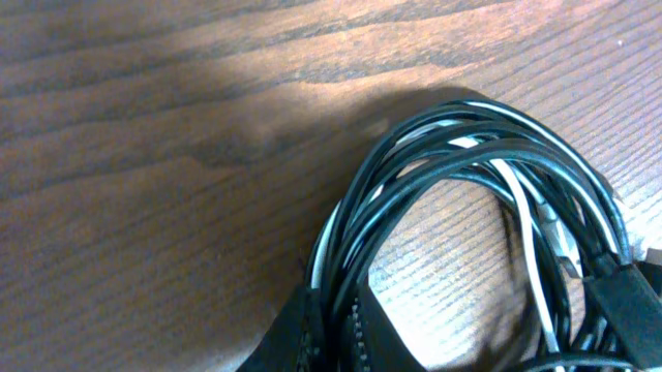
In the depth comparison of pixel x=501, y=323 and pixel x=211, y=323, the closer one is pixel x=211, y=323.
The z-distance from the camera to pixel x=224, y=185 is 10.5 cm.
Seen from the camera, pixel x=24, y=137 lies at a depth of 9.1 cm.
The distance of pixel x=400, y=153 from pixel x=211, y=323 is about 7.9 cm.
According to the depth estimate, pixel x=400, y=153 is 10.5 cm from the camera.
